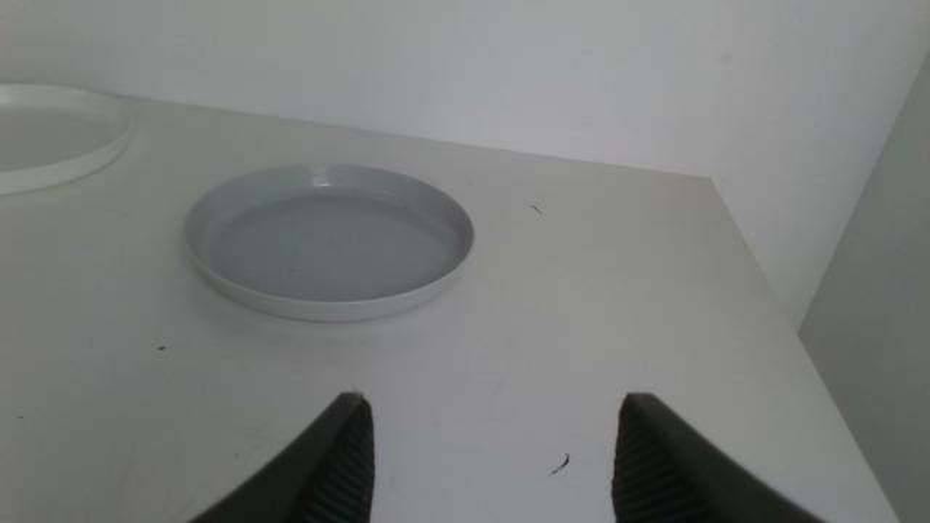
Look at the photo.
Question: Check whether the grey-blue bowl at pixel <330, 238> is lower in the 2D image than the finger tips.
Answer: no

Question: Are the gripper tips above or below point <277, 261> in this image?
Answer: below

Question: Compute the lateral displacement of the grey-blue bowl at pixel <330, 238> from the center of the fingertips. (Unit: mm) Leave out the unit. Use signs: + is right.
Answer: -100

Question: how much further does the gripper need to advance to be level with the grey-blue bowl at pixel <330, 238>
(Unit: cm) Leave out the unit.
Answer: 32.6

